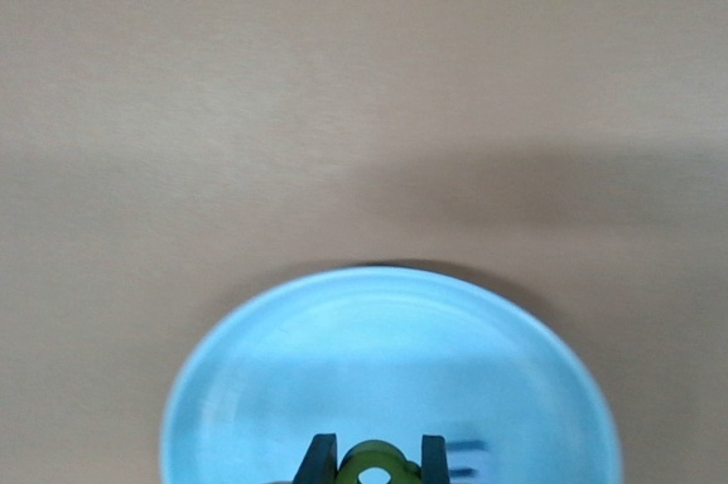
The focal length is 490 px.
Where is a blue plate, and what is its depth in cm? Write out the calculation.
Position in the image: (394, 354)
Endpoints: (176, 384), (605, 406)
Apparent span = √((605 − 176)² + (406 − 384)²) = 430 px
Real span ≈ 17.8 cm
Distance from the camera = focal length × real span / apparent span = 490 × 17.8 / 430 = 20.3 cm
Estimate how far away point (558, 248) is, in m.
0.209
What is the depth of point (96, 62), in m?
0.198
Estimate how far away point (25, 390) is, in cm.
24.0
